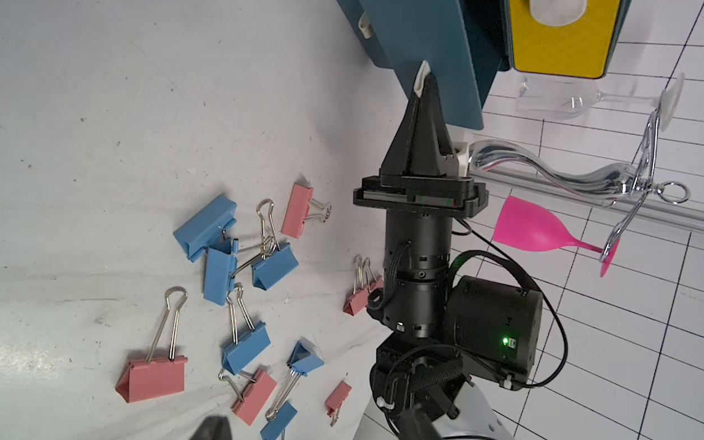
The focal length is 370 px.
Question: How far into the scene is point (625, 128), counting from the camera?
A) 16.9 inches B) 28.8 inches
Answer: B

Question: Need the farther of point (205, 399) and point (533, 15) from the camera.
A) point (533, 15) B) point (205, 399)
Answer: B

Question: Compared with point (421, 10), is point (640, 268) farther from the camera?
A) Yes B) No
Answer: A

